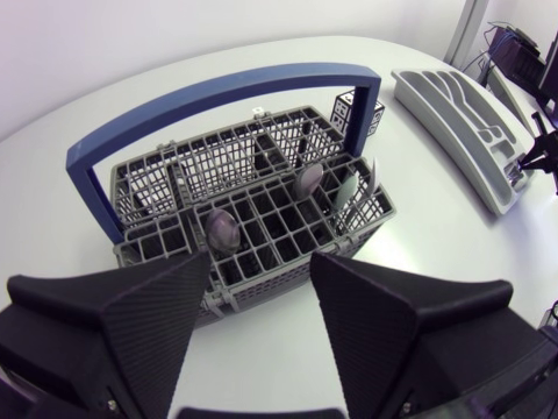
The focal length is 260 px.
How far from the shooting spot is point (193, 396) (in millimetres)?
216

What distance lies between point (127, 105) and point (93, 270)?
1.099 feet

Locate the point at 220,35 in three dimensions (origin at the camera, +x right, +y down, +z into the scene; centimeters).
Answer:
(-13.8, -42.3, 53.1)

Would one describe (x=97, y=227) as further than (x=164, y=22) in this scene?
No

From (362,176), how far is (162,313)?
20.8 centimetres

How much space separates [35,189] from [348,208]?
49.5 centimetres

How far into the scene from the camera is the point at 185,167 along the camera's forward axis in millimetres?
218

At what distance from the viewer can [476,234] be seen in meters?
0.340

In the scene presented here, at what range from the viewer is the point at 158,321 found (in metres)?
0.063

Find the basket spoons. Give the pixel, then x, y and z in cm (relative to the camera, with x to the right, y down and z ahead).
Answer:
[222,228], at (-3.7, 1.3, 17.2)

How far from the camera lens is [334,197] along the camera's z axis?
21.5 cm

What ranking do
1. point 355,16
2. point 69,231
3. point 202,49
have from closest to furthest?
1. point 69,231
2. point 202,49
3. point 355,16

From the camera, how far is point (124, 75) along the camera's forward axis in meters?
0.486

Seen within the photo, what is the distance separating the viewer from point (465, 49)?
0.608 m

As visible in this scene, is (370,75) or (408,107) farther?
(408,107)

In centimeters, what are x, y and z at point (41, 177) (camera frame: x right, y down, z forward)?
(-42.6, -4.8, 32.9)

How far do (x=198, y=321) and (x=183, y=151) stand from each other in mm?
163

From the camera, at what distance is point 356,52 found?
0.599m
